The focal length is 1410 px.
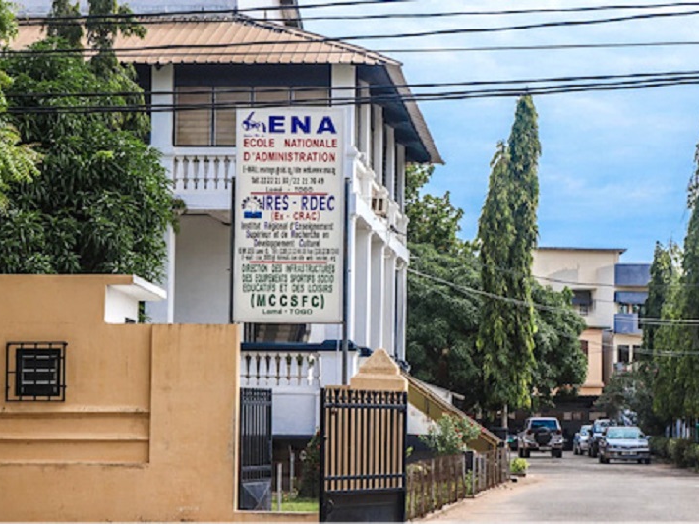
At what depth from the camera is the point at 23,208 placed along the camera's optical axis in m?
23.1

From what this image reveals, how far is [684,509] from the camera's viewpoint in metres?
24.1

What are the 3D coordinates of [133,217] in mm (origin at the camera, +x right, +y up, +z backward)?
(-3646, 746, -23723)

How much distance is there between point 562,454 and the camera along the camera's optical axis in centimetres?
6445

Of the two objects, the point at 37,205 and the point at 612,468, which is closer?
the point at 37,205

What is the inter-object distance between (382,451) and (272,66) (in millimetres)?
12557

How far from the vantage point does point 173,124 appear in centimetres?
2885

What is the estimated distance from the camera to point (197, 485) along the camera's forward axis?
17823 mm

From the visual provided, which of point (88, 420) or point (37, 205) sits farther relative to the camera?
point (37, 205)

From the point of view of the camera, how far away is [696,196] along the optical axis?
157 ft

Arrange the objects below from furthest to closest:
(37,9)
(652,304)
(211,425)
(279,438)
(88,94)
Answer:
(652,304) → (37,9) → (279,438) → (88,94) → (211,425)

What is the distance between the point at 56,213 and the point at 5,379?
5.76 meters

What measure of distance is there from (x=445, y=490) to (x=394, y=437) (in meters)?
6.58

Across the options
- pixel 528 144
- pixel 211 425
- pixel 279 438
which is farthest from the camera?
pixel 528 144

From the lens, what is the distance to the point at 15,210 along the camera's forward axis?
22.9 m

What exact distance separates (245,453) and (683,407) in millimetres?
35144

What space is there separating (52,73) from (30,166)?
19.8 ft

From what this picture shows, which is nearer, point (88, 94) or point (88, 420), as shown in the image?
point (88, 420)

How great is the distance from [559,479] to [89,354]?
21852mm

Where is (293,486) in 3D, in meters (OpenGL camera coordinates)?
(-0.95, -3.79, -23.80)

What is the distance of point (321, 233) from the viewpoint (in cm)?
2044

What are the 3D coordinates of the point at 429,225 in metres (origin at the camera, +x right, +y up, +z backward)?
(3.43, 1.57, -60.51)

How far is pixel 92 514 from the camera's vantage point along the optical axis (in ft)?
58.7
